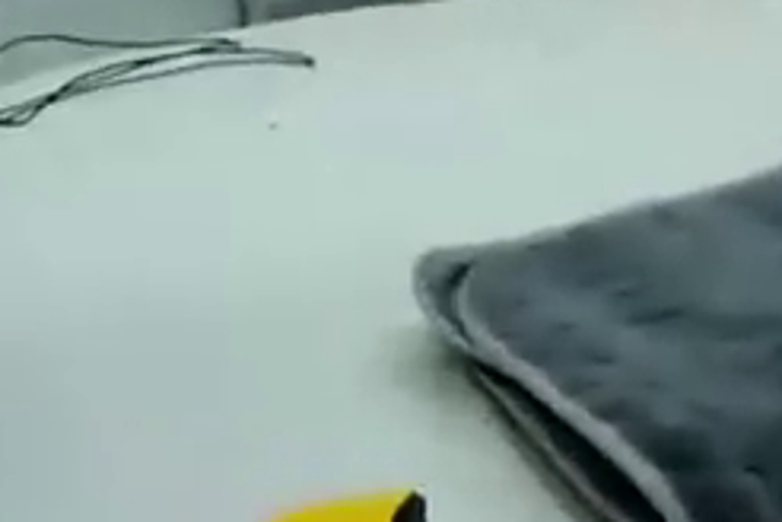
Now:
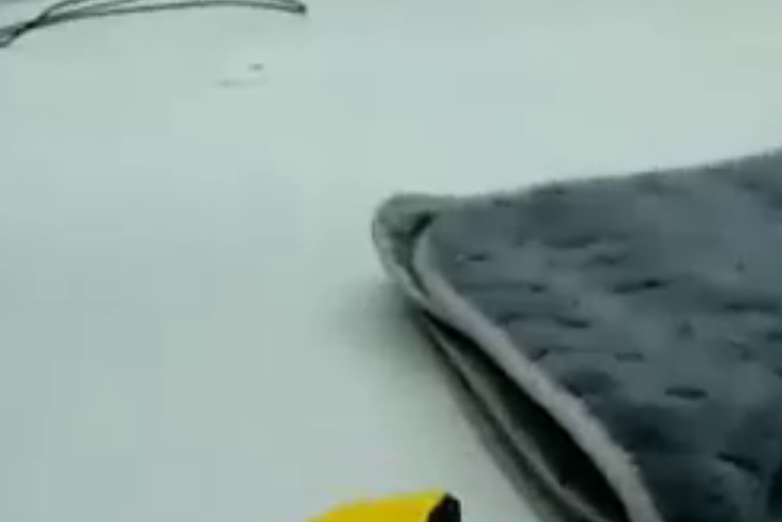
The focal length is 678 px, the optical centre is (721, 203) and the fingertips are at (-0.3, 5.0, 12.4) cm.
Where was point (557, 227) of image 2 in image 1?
[582, 266]
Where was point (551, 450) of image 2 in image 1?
[594, 474]
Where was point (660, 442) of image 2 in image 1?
[690, 459]
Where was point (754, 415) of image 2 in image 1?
[771, 426]
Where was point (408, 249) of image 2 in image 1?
[448, 300]
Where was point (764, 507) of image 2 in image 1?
out of view
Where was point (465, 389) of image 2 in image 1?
[513, 427]
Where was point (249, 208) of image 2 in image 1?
[285, 269]
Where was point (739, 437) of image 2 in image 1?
[757, 448]
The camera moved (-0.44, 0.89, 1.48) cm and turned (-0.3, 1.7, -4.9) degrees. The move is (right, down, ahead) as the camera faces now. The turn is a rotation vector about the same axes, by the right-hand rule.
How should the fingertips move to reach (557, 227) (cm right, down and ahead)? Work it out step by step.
Same point in image 1: (582, 266)
Lens distortion: small
Without the rotation = (582, 266) rotated by (0.3, -1.7, 4.9) degrees = (556, 250)
Parallax in y = 250 − 227 = 23 px
Pixels from centre = 250 − 203 = 47 px
Depth = (focal length × move down − pixels from centre × move ahead) ÷ parallax = (678 × 0.89 − 47 × 1.48) ÷ 23 = (603.42 − 69.56) ÷ 23 = 533.86 ÷ 23 = 23.2 cm
Right of the camera = (x − centre x) × depth ÷ focal length = (557 − 721) × 23.2 ÷ 678 = -5.6 cm
Down from the camera = (y − centre y) × depth ÷ focal length = (227 − 203) × 23.2 ÷ 678 = 0.8 cm
Offset = (right, down, depth) − fingertips = (-5.6, 0.8, 23.2) − (-0.3, 5.0, 12.4) = (-5.3, -4.2, 10.8) cm
Between the fingers? no
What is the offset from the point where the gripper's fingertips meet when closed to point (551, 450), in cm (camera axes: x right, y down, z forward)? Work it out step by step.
Same point in image 1: (594, 474)
Lens distortion: too large to triangulate
Depth ≈ 15.2 cm
Right of the camera ≈ -4.1 cm
Down from the camera ≈ 5.9 cm
Offset = (right, down, depth) − fingertips = (-4.1, 5.9, 15.2) − (-0.3, 5.0, 12.4) = (-3.8, 0.9, 2.8) cm
Between the fingers? no
